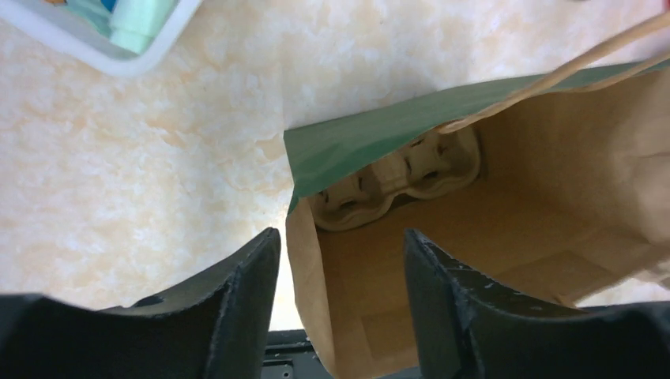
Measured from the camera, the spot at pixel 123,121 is 38.1 cm away.
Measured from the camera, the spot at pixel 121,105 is 37.7 cm away.
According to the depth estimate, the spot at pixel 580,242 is 23.7 cm from the camera.
